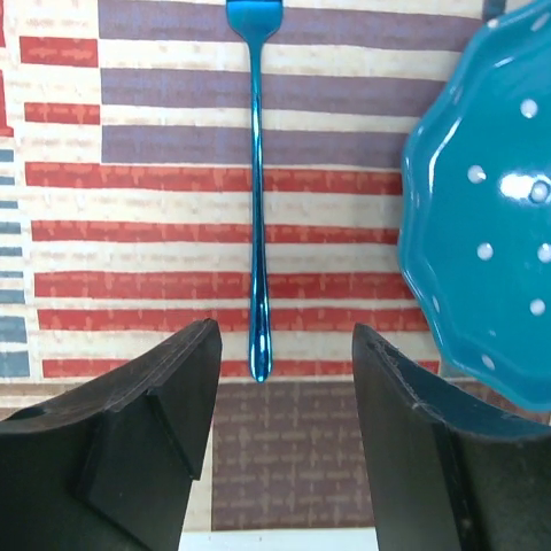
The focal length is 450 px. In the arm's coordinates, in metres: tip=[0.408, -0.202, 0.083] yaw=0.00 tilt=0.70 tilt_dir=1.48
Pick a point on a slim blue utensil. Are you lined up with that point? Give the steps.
Slim blue utensil: at (255, 20)
Spot straight below the gripper: (275, 286)
Error right in the picture ≈ -0.008 m
Error up in the picture ≈ 0.116 m
Picture right, in the arm's axes = (cos(yaw), sin(yaw)) = (cos(0.00), sin(0.00)) = (1.000, 0.000)
Picture up, in the arm's axes = (-sin(yaw), cos(yaw)) = (0.000, 1.000)
Move = error right * picture right + error up * picture up = -0.008 * (1.000, 0.000) + 0.116 * (0.000, 1.000) = (-0.008, 0.116) m
Goal = tip + move = (0.408, -0.202) + (-0.008, 0.116) = (0.400, -0.086) m
Distance to move = sqrt((-0.008)^2 + 0.116^2) = 0.116 m
Lined up (within 0.02 m)? 0.116 >= 0.02, so no
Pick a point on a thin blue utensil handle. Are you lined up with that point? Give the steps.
Thin blue utensil handle: at (260, 332)
Spot straight below the gripper: (275, 286)
Error right in the picture ≈ -0.007 m
Error up in the picture ≈ -0.023 m
Picture right, in the arm's axes = (cos(yaw), sin(yaw)) = (cos(0.00), sin(0.00)) = (1.000, 0.000)
Picture up, in the arm's axes = (-sin(yaw), cos(yaw)) = (0.000, 1.000)
Move = error right * picture right + error up * picture up = -0.007 * (1.000, 0.000) + (-0.023) * (0.000, 1.000) = (-0.007, -0.023) m
Goal = tip + move = (0.408, -0.202) + (-0.007, -0.023) = (0.401, -0.225) m
Distance to move = sqrt((-0.007)^2 + (-0.023)^2) = 0.024 m
Lined up (within 0.02 m)? 0.024 >= 0.02, so no
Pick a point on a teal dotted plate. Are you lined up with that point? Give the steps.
Teal dotted plate: at (527, 238)
Spot straight below the gripper: (275, 286)
Error right in the picture ≈ 0.120 m
Error up in the picture ≈ 0.024 m
Picture right, in the arm's axes = (cos(yaw), sin(yaw)) = (cos(0.00), sin(0.00)) = (1.000, 0.000)
Picture up, in the arm's axes = (-sin(yaw), cos(yaw)) = (0.000, 1.000)
Move = error right * picture right + error up * picture up = 0.120 * (1.000, 0.000) + 0.024 * (0.000, 1.000) = (0.120, 0.024) m
Goal = tip + move = (0.408, -0.202) + (0.120, 0.024) = (0.528, -0.178) m
Distance to move = sqrt(0.120^2 + 0.024^2) = 0.122 m
Lined up (within 0.02 m)? 0.122 >= 0.02, so no
